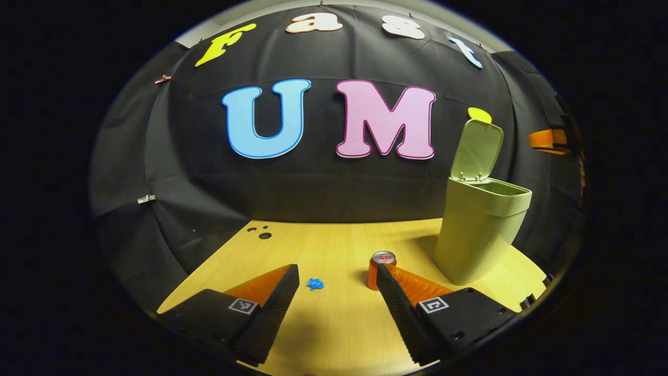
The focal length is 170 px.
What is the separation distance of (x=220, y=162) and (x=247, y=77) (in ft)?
1.29

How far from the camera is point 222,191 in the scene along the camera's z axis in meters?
0.60

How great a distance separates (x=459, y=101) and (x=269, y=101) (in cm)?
70.6

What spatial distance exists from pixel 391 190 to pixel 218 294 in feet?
2.05

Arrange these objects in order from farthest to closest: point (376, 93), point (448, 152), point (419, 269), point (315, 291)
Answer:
point (448, 152) > point (376, 93) > point (419, 269) > point (315, 291)

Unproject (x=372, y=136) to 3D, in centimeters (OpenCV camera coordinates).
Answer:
(12.5, -21.2, 51.9)

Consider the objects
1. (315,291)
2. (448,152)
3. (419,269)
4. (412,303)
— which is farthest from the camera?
(448,152)

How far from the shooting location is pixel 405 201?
2.091 ft

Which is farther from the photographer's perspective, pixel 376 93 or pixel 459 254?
pixel 376 93

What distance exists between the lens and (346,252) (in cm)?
51.3

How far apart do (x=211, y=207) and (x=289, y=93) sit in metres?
0.63

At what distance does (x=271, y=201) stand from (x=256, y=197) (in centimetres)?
6.7

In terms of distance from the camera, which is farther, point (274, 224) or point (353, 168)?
point (274, 224)

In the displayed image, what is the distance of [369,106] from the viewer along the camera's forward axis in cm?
47.4

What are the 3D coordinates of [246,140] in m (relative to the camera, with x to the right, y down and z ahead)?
(-0.315, -0.212, 0.511)

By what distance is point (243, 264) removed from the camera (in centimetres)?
42.1

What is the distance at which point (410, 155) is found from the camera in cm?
54.0

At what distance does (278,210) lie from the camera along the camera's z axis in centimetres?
66.4

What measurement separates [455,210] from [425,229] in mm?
329

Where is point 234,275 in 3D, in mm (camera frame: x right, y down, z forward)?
(-290, 273, 362)

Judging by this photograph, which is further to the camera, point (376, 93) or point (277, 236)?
point (277, 236)

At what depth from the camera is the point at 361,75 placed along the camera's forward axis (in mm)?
429

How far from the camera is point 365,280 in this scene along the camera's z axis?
0.38 metres
